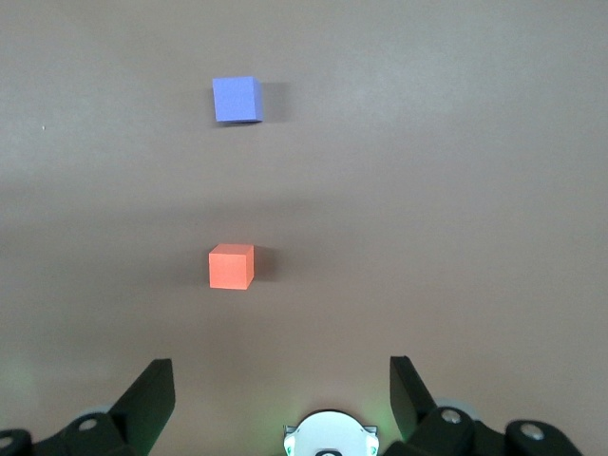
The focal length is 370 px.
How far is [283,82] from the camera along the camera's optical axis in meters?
0.584

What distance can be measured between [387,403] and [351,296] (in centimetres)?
23.8

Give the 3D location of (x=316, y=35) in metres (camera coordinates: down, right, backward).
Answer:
(-0.299, 0.016, -0.564)

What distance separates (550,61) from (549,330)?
1.495ft

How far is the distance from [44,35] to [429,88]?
2.050ft

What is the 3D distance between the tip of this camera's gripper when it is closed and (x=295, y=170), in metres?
0.481

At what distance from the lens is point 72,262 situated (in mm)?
687

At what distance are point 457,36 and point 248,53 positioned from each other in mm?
321

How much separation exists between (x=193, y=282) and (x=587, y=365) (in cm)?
74.3

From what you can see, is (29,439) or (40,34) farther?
(40,34)

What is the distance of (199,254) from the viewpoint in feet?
2.185

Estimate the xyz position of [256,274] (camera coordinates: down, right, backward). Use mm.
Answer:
(81, -89, -668)

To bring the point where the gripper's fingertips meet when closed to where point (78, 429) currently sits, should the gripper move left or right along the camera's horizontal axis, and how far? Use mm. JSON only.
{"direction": "left", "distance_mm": 52}

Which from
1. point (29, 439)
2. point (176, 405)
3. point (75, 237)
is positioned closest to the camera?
point (29, 439)

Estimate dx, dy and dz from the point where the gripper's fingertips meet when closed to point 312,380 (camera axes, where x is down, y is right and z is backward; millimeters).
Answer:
(235, 22, -552)

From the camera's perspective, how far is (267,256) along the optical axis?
0.658m

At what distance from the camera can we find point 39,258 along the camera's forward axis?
2.259 ft

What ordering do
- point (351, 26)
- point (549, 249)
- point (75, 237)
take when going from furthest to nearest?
point (75, 237) > point (549, 249) > point (351, 26)

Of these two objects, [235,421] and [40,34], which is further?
[235,421]

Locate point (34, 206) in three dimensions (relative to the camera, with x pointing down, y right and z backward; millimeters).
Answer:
(-42, -495, -663)

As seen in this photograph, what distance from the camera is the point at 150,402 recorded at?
0.128 metres

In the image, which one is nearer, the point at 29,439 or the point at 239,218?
the point at 29,439

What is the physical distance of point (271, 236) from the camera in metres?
0.649

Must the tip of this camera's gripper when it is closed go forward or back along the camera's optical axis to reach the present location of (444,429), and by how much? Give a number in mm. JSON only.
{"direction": "back", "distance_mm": 65}

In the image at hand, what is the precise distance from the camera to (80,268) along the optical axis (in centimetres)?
68.9

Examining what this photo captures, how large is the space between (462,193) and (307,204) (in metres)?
0.259

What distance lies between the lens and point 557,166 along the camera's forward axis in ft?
1.932
